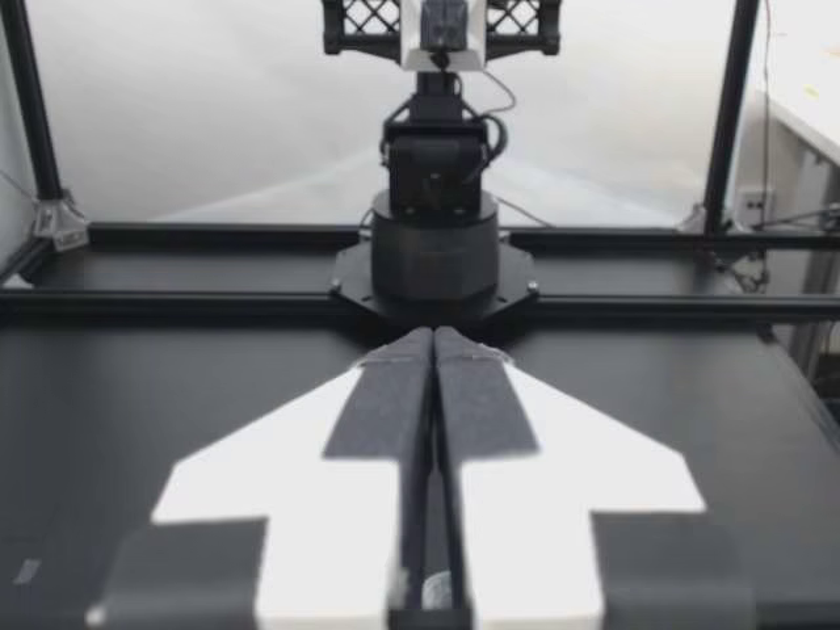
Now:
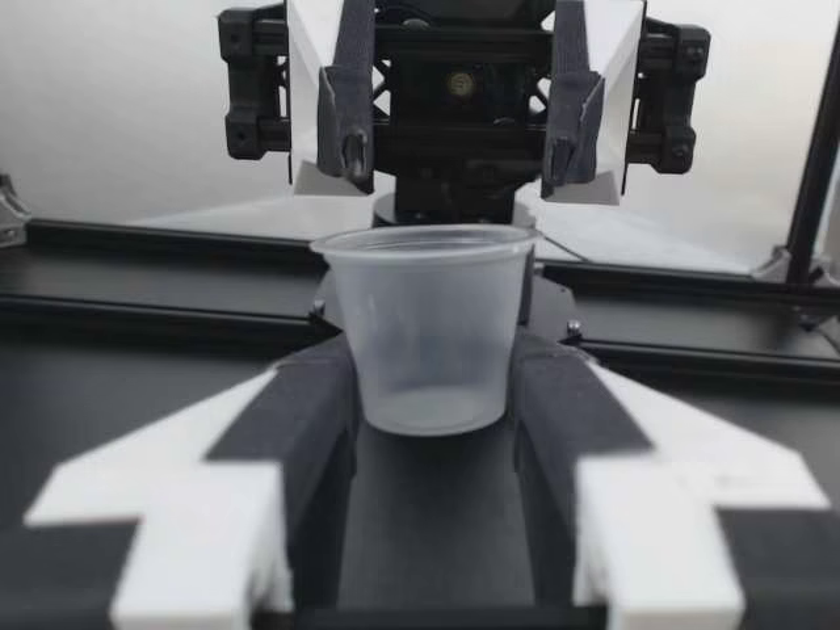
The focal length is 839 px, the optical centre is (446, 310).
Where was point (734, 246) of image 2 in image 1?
[668, 202]
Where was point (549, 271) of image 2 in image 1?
[515, 237]
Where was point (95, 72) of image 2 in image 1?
[128, 96]
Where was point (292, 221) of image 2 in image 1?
[300, 205]
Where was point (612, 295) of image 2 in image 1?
[567, 254]
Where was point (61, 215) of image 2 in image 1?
[107, 216]
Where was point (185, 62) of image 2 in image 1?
[203, 81]
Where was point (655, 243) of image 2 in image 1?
[603, 204]
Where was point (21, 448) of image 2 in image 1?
[140, 407]
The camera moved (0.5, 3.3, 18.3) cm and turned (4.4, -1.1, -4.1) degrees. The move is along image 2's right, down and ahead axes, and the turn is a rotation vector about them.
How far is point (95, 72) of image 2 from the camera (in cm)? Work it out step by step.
In image 1: (128, 96)
Lens distortion: small
Corrected for the turn = (128, 96) rotated by (-4.4, 1.1, 4.1) degrees = (165, 144)
Shift in y = 144 - 72 = 72 px
Pixels from centre = 144 - 310 = -166 px
Depth = (focal length * move down - pixels from centre * move ahead) / shift = (839 * 3.3 - (-166) * 18.3) / 72 = (2768.7 - (-3037.8)) / 72 = 5806.5 / 72 = 80.6 cm
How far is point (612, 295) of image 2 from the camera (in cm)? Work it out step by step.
In image 1: (567, 254)
Lens distortion: small
Corrected for the turn = (567, 254) rotated by (-4.4, 1.1, 4.1) degrees = (585, 328)
Shift in y = 328 - 295 = 33 px
Pixels from centre = 328 - 310 = 18 px
Depth = (focal length * move down - pixels from centre * move ahead) / shift = (839 * 3.3 - 18 * 18.3) / 33 = (2768.7 - 329.4) / 33 = 2439.3 / 33 = 73.9 cm
